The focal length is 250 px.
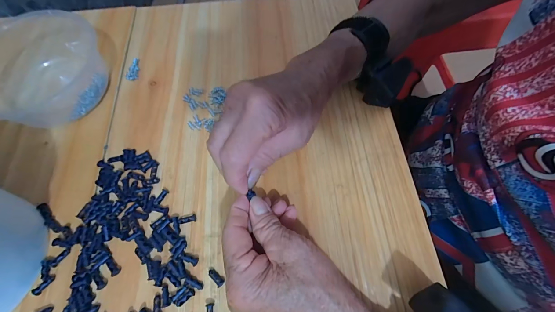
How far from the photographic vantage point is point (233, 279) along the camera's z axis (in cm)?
16.8

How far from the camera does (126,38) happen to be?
0.35 meters

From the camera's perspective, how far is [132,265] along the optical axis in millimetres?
228

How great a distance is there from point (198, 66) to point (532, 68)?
336 millimetres

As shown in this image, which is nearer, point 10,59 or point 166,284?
point 166,284

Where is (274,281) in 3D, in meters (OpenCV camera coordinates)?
(-0.002, 0.083, 0.165)

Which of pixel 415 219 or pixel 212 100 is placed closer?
pixel 415 219

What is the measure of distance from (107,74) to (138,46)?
2.27 inches

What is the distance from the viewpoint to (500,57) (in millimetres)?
220

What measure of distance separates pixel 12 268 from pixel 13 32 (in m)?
0.26

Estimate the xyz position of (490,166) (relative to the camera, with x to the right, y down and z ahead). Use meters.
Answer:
(0.192, 0.009, 0.227)

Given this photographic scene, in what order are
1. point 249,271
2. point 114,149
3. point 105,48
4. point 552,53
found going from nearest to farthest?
point 249,271, point 552,53, point 114,149, point 105,48

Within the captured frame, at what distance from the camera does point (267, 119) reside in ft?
0.58

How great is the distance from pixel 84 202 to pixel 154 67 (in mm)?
183

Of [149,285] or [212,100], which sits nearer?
[149,285]

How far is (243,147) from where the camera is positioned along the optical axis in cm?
17.8

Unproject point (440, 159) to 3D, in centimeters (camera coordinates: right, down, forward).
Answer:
(19.4, 0.4, 29.9)

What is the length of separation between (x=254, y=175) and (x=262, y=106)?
64 millimetres

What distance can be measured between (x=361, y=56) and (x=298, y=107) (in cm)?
11.6

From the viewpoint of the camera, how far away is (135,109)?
0.30 m

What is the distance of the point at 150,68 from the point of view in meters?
0.33

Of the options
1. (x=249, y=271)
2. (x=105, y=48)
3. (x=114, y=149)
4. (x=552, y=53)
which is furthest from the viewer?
(x=105, y=48)

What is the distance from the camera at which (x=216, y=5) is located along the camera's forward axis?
0.38 m
